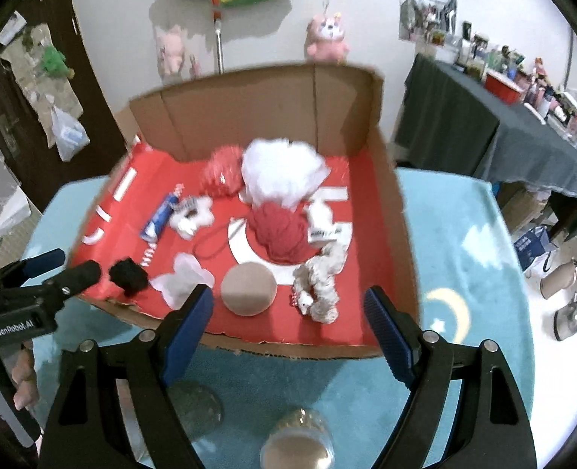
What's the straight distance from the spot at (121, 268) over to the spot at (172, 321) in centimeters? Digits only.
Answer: 18.4
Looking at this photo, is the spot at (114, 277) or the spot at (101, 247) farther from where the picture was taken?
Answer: spot at (101, 247)
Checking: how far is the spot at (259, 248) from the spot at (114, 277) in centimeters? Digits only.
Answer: 16.8
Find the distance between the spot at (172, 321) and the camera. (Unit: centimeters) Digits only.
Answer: 7.9
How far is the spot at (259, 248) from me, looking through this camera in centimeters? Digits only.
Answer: 24.3
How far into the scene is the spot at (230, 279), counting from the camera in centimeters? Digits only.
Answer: 22.0
